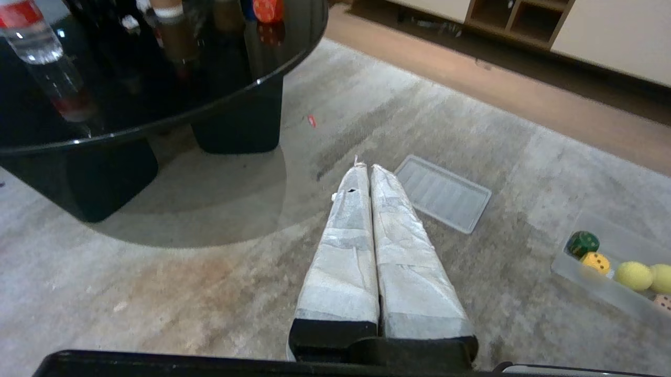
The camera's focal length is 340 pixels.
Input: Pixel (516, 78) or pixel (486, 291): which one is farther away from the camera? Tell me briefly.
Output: Out of pixel (516, 78) and pixel (486, 291), the one further from the camera is pixel (516, 78).
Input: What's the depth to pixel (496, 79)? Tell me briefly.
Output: Pixel (496, 79) sits 140.2 centimeters from the camera.
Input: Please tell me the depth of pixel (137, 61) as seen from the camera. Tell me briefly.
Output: Pixel (137, 61) has a depth from the camera of 59.3 centimeters.
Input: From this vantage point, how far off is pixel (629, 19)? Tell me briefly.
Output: The z-distance from the camera to pixel (629, 19) is 114.7 centimeters.
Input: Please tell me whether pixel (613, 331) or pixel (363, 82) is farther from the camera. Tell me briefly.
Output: Measured from the camera, the farther of pixel (613, 331) and pixel (363, 82) is pixel (363, 82).
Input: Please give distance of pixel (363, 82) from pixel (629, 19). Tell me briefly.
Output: Going straight from pixel (363, 82) to pixel (629, 19) covers 92.6 centimeters.
